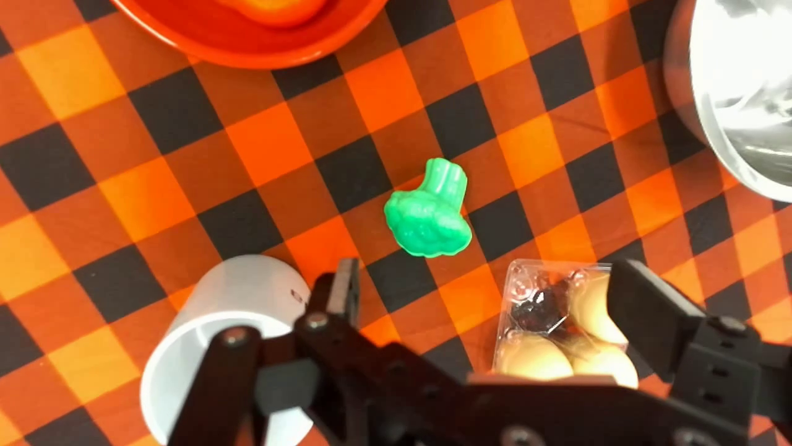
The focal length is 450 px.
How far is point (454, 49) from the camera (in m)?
0.298
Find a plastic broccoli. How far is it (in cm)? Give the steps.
Location: (430, 228)
Edges: (424, 179), (431, 257)
Size in pixels = √((431 - 424)² + (257 - 179)²) = 78 px
True size ≈ 4.8 cm
Depth = focal length × true size / size in pixels = 450 × 4.8 / 78 = 27.7 cm
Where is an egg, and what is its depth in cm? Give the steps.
Location: (592, 319)
Edges: (586, 282), (602, 339)
Size in pixels = √((602 - 586)² + (339 - 282)²) = 59 px
True size ≈ 3.9 cm
Depth = focal length × true size / size in pixels = 450 × 3.9 / 59 = 29.7 cm
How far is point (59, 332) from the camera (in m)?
0.288
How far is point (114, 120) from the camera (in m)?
0.270
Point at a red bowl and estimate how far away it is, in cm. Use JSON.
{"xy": [196, 25], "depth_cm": 24.0}
